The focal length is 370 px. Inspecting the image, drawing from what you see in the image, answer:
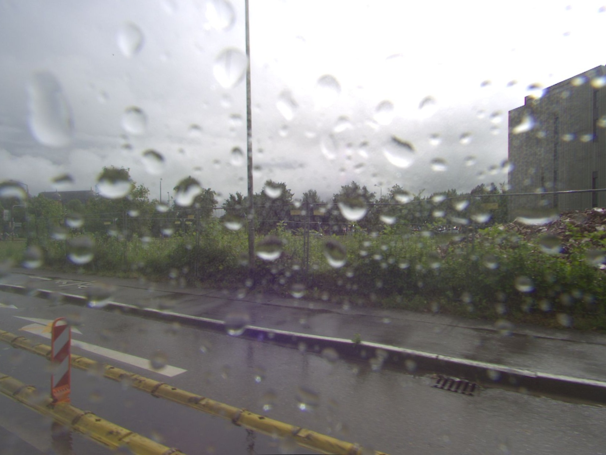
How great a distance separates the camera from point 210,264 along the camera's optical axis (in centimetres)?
999

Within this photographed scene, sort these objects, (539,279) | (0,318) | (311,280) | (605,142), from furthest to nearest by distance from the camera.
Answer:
(605,142) → (311,280) → (0,318) → (539,279)

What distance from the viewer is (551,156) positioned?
64.2m

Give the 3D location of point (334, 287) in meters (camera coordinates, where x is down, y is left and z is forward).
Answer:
(1.26, -0.69, 8.16)

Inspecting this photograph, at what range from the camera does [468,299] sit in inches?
253

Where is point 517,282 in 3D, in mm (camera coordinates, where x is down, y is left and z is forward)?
(891, -3603, 6263)

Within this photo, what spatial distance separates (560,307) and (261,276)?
6.07 meters

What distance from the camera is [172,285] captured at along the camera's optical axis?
9.79 meters

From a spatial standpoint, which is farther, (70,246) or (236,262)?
(70,246)

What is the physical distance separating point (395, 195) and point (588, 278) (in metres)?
68.7

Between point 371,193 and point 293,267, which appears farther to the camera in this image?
point 371,193

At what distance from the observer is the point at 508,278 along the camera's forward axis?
6.40 metres

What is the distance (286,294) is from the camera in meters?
8.20

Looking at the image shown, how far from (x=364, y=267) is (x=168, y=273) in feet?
20.3

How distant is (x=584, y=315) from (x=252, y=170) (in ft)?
22.2

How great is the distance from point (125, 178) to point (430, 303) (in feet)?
72.5

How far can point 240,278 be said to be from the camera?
9407 mm

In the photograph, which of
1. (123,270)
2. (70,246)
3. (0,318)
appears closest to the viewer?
(0,318)

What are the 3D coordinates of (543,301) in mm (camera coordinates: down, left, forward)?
(1168, -3936, 6114)

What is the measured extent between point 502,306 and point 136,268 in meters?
10.4

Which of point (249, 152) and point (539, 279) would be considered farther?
point (249, 152)

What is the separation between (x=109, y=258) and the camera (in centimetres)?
1276

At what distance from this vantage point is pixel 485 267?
6.68 m
